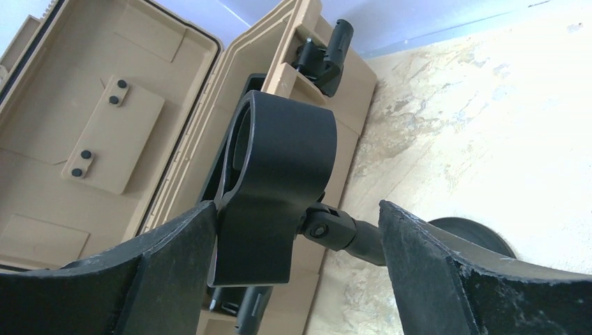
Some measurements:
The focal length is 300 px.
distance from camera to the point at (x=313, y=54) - 340 millimetres
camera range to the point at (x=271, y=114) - 122 millimetres
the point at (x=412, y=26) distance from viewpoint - 440 millimetres
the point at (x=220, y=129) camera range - 510 millimetres
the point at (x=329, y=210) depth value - 185 millimetres
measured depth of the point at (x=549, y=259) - 230 millimetres
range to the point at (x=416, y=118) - 383 millimetres
